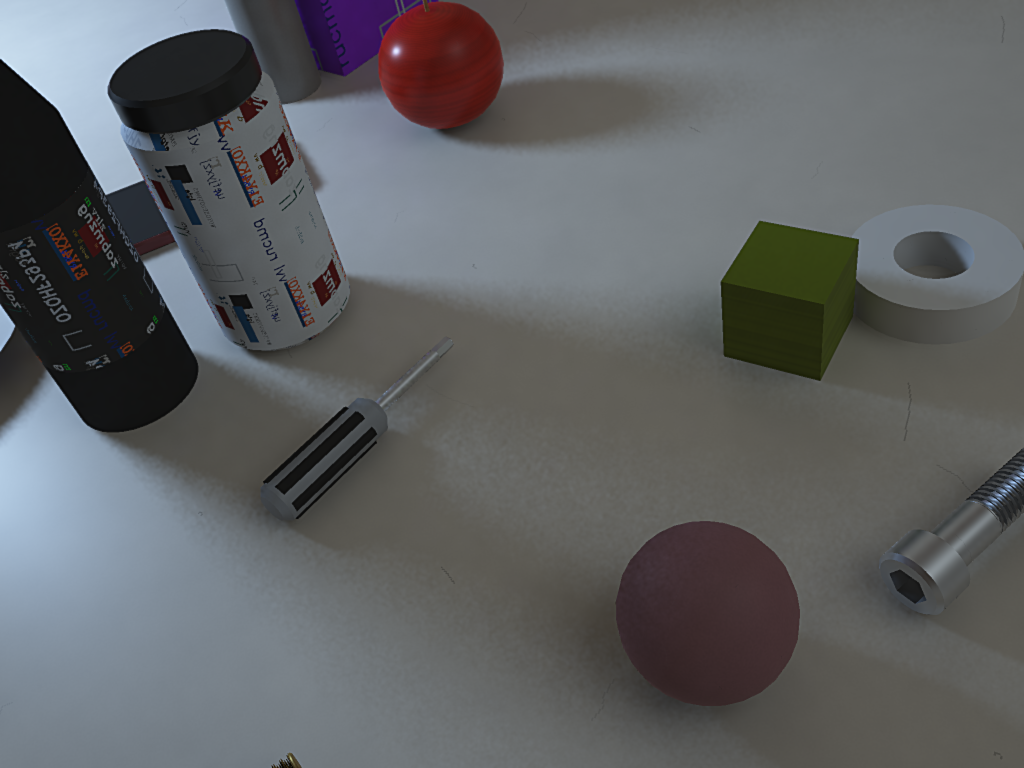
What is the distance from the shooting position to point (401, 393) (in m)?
0.44

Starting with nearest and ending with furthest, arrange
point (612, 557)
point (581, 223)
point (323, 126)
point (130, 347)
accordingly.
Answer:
point (612, 557)
point (130, 347)
point (581, 223)
point (323, 126)

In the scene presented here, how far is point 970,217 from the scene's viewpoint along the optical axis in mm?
439

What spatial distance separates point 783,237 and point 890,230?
0.06 meters

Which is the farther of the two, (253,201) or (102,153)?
(102,153)

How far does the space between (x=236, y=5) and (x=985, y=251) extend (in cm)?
45.7

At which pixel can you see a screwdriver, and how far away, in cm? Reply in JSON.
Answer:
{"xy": [337, 446], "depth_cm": 41.3}

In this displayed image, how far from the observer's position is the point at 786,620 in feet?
0.97

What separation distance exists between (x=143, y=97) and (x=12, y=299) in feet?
0.33

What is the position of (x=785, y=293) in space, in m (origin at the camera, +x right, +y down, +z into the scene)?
(0.107, -0.035, 0.392)

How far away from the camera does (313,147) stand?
622mm

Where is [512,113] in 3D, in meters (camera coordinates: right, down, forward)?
(0.000, -0.164, 0.608)

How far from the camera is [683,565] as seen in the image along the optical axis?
0.30 meters

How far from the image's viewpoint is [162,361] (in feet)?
1.51

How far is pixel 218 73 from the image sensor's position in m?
0.40

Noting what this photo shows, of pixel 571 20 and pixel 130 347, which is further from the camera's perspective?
pixel 571 20

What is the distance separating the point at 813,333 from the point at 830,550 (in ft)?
0.29

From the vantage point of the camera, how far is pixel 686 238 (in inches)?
19.46
